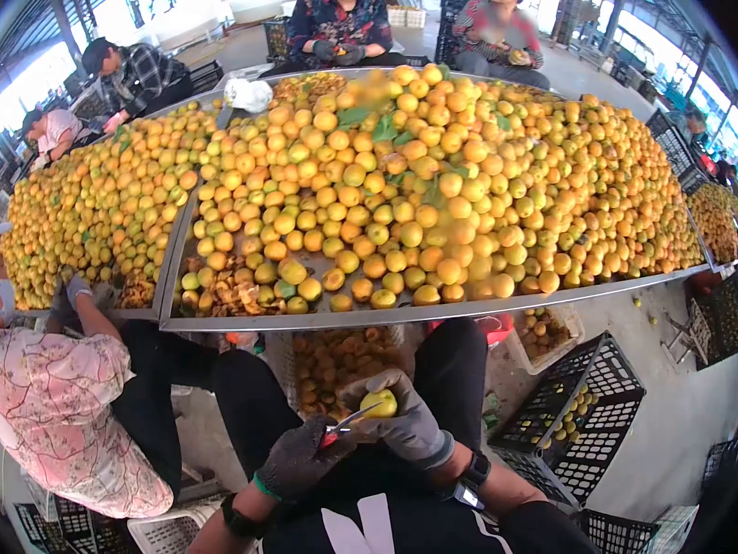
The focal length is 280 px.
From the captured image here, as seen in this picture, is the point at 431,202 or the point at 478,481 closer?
the point at 478,481

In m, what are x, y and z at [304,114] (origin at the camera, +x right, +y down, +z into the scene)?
(-0.152, -0.391, 0.590)

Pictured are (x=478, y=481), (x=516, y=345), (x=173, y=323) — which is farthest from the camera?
(x=516, y=345)

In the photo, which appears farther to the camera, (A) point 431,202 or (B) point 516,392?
(B) point 516,392

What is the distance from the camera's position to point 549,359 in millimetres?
814

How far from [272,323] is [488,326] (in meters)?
0.614

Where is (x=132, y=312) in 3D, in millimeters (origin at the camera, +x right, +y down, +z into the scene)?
(-517, 79, 459)

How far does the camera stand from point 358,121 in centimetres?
55.2

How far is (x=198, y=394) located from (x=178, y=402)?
0.286 feet

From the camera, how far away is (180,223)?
58.3 cm

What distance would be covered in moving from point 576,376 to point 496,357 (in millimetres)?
362

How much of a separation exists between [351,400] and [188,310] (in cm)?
42.9

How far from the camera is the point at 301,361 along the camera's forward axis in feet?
2.716

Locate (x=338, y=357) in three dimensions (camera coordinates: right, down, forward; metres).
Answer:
(-0.090, 0.239, 0.817)

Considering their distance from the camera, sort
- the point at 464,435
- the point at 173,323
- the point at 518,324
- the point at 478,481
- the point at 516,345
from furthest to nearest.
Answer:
the point at 518,324 > the point at 516,345 > the point at 173,323 > the point at 464,435 > the point at 478,481

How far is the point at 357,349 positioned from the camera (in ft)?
2.681

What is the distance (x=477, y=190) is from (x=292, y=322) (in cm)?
43.0

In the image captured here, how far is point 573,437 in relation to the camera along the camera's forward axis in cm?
78.3

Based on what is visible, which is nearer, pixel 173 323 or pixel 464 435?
pixel 464 435

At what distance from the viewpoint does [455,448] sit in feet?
1.006

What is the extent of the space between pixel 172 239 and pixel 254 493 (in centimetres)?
57.7

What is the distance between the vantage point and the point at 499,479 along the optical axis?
0.281m

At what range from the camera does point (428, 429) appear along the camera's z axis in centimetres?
30.3
